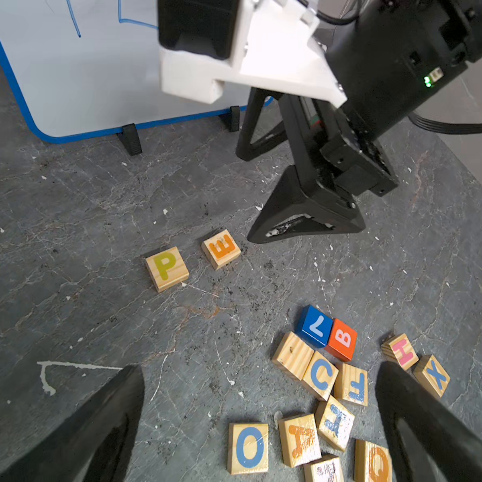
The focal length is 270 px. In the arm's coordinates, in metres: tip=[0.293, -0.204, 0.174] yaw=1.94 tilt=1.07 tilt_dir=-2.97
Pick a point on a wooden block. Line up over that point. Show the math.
Wooden block: pixel (249, 436)
Where the gripper would land: (196, 400)
Offset right in the picture ≈ 0.042 m
Offset up in the picture ≈ -0.022 m
Picture right, in the arm's axes = (cos(yaw), sin(yaw)) = (cos(1.94), sin(1.94)) = (-0.361, 0.933)
Picture up, in the arm's axes = (-sin(yaw), cos(yaw)) = (-0.933, -0.361)
Move = offset right × picture right + offset up × picture up = 0.042 × (-0.361, 0.933) + (-0.022) × (-0.933, -0.361) = (0.005, 0.047) m
Target = tip + move = (0.293, -0.204) + (0.005, 0.047) = (0.298, -0.157) m
Length of the move = √(0.005² + 0.047²) = 0.047 m
Lined up to begin with (within 0.02 m)? 0.047 ≥ 0.02, so no
